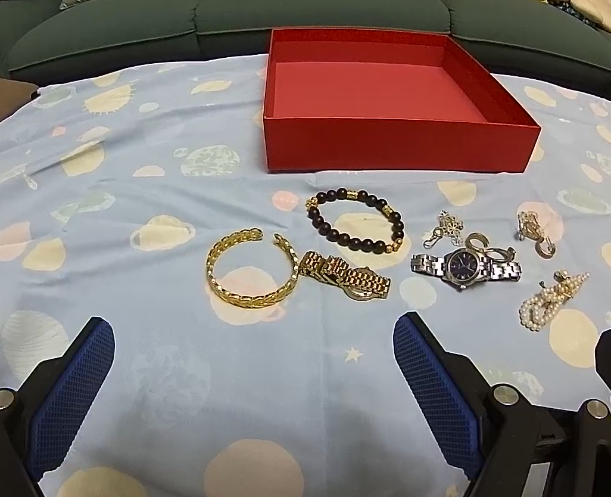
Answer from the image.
what is distance of the gold watch at x=347, y=276 to the camera
(Unit: centimetres) Use a full sentence. The gold watch at x=347, y=276 sits 22.0 cm from the camera.
what is distance of the green sofa at x=314, y=17 to the camera
(Unit: centimetres) Use a full sentence. The green sofa at x=314, y=17 sits 81.3 cm from the camera.
what is distance of the silver watch at x=466, y=266 to the camera
(Unit: centimetres) Use a full sentence. The silver watch at x=466, y=266 sits 21.8 cm from the camera.
what is distance of pixel x=145, y=408 to the camera
(Unit: centimetres) Use a full sentence. Pixel x=145, y=408 sits 16.7 cm from the camera.
